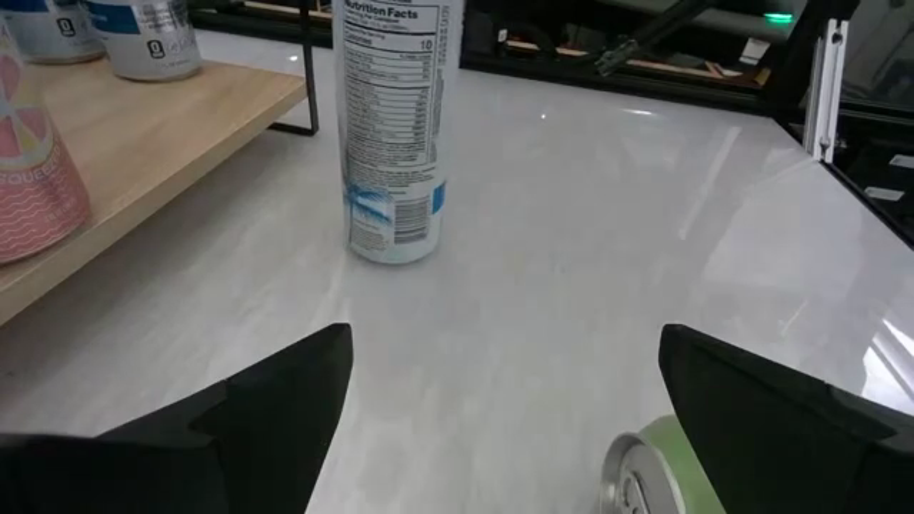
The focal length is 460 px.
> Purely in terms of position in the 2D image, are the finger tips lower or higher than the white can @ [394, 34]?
lower
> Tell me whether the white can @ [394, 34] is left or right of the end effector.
left
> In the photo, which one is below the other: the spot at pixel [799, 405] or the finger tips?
the spot at pixel [799, 405]
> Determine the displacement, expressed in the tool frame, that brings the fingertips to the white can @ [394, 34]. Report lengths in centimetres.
left: 3.7 cm, up: 7.8 cm, forward: 10.7 cm
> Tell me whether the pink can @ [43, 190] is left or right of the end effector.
left
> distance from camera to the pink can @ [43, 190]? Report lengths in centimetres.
approximately 16.7 cm
